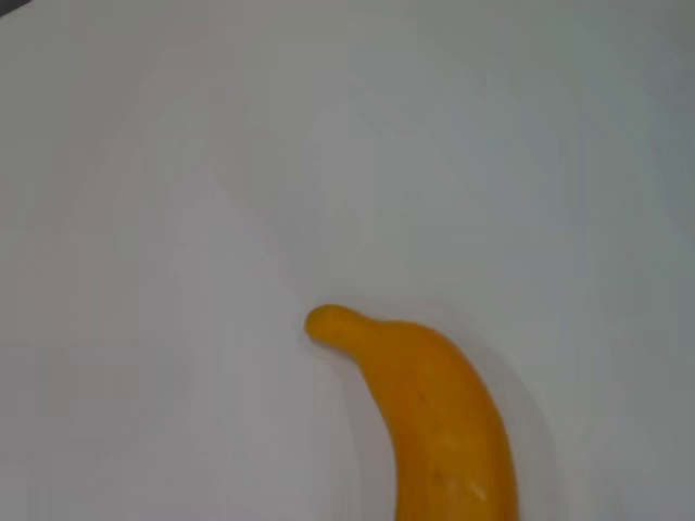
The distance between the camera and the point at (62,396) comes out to 28.9 centimetres.
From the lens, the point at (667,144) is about 27.2 centimetres away.
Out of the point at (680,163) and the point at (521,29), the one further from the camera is the point at (521,29).
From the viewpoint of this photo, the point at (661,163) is 26.9 centimetres away.
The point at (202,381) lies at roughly 27.5 centimetres from the camera.
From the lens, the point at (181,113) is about 35.4 centimetres away.
